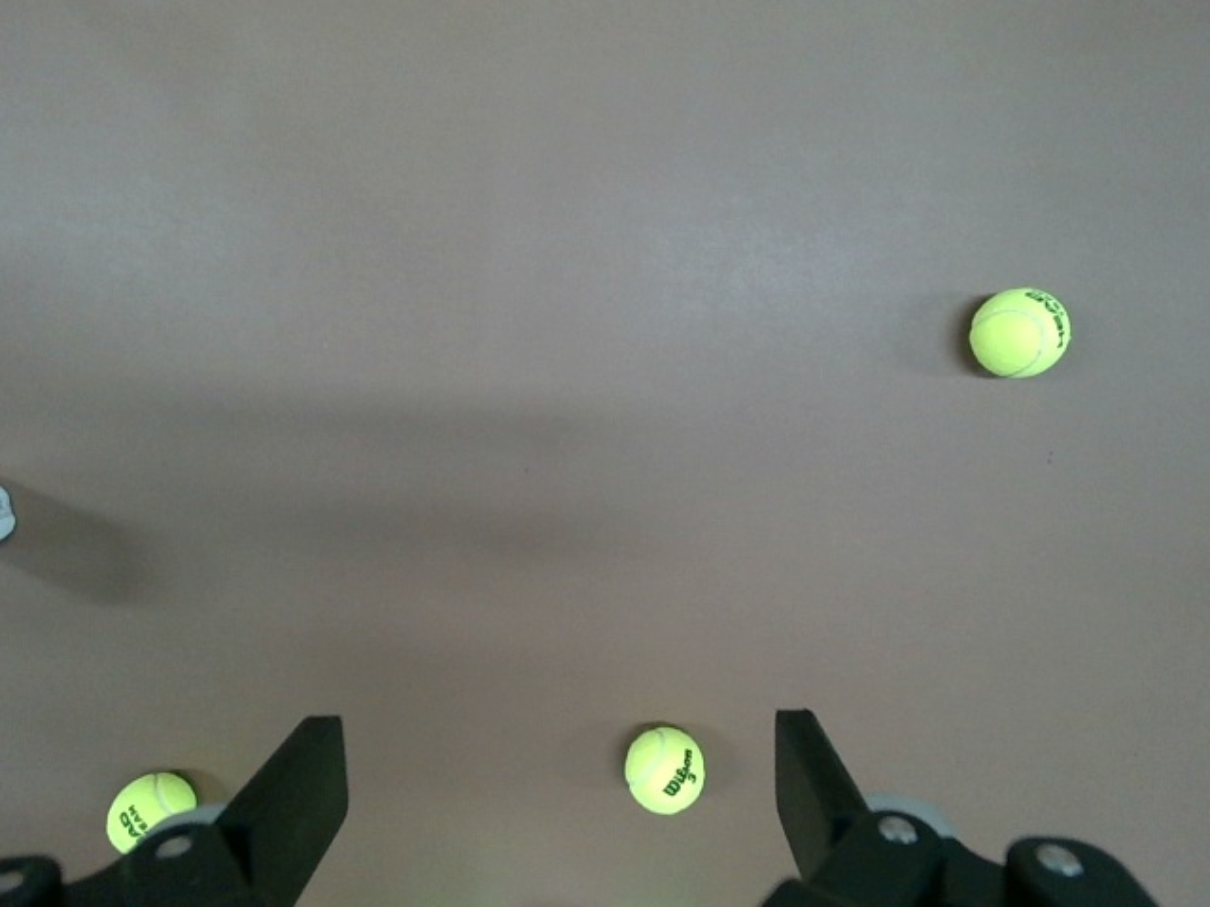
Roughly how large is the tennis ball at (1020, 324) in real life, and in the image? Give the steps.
Physical span ≈ 6.6 cm
Edge pixels: (1020, 288), (1020, 376)
Span in pixels = 376 - 288 = 88 px
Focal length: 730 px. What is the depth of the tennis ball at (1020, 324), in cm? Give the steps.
Distance from the camera = focal length * physical span / span in pixels = 730 * 6.6 / 88 = 54.8 cm
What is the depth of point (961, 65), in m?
0.55
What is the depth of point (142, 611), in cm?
65.2
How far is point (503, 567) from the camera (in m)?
0.63
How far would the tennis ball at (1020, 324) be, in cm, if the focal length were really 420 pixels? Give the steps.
Distance from the camera = focal length * physical span / span in pixels = 420 * 6.6 / 88 = 31.5 cm
